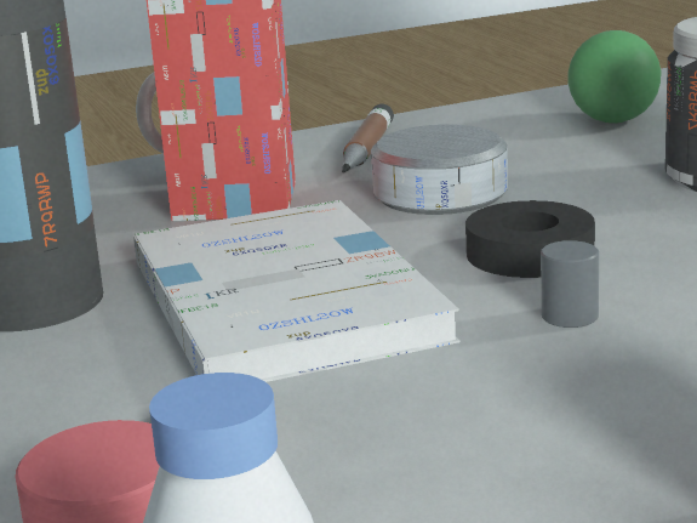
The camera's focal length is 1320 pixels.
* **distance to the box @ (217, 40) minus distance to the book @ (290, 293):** 121 millimetres
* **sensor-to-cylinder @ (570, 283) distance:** 625 millimetres
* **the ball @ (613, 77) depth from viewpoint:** 920 millimetres
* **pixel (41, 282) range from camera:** 666 millimetres
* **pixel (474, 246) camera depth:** 710 millimetres
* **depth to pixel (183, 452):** 309 millimetres
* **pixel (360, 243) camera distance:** 710 millimetres
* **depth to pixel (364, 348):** 613 millimetres
